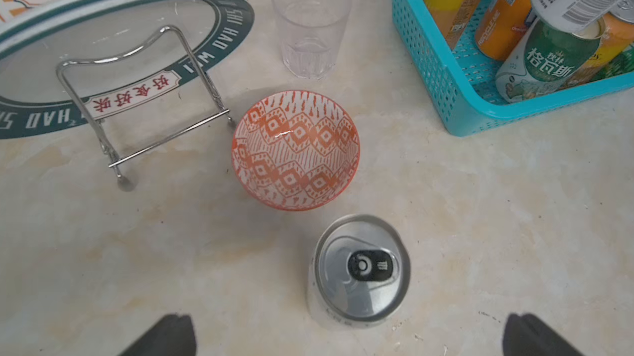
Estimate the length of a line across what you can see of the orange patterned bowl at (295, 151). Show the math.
Physical size: about 11.5 cm
Opposite edges: (232, 150), (359, 150)
Size in pixels = 359 - 232 = 127 px
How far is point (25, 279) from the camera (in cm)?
27.9
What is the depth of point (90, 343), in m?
0.265
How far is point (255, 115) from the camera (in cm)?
31.9
